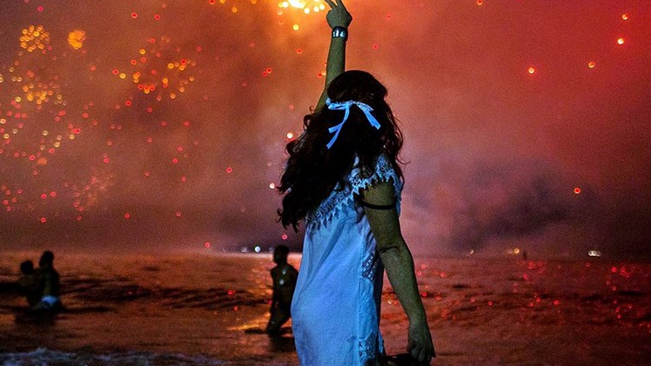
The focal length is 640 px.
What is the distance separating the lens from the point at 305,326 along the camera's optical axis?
8.22 ft

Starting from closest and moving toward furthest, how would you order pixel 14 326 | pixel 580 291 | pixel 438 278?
pixel 14 326, pixel 580 291, pixel 438 278

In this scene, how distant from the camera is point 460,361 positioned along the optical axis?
9981mm

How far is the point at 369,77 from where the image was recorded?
2.67 m

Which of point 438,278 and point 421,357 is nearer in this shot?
point 421,357

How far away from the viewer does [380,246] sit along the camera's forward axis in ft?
7.88

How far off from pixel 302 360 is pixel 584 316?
1855 centimetres

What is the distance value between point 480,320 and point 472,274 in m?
36.2

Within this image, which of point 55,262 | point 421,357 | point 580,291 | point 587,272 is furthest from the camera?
point 587,272

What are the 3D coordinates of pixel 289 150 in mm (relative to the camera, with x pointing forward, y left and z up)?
(2733, 154, 139)

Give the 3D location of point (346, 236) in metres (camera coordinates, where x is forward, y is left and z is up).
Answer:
(2.49, -0.08, -0.21)

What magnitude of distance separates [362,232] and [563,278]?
52.3 metres

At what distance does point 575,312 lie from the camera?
20.6 metres

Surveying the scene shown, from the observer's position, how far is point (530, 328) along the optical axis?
15.5 metres

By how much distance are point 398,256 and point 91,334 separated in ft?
36.6

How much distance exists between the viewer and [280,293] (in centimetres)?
1258

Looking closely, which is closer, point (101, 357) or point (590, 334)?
point (101, 357)

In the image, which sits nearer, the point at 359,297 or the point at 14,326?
the point at 359,297

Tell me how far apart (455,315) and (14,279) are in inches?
903

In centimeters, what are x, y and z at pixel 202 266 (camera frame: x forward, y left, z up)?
(5634, 1073, -734)

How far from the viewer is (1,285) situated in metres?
26.9

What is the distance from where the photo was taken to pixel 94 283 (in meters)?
30.4

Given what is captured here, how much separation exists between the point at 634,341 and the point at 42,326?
39.8ft
